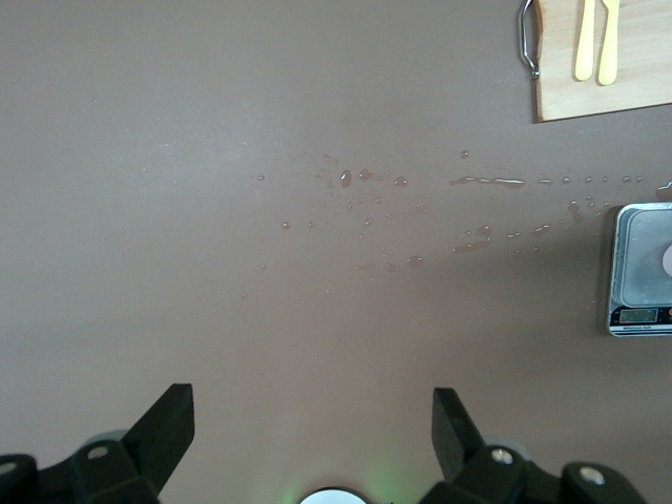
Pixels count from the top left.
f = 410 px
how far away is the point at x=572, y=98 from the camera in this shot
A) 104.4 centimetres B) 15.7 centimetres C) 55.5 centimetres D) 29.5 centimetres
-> C) 55.5 centimetres
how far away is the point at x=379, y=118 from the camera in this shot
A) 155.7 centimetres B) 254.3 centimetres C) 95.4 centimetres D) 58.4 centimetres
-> D) 58.4 centimetres
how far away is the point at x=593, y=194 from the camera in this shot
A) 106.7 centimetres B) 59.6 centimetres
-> B) 59.6 centimetres
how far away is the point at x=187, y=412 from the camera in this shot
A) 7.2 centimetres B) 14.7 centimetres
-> B) 14.7 centimetres
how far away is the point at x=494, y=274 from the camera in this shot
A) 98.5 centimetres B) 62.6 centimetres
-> B) 62.6 centimetres
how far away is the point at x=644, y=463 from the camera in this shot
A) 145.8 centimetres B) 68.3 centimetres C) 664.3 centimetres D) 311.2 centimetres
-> B) 68.3 centimetres
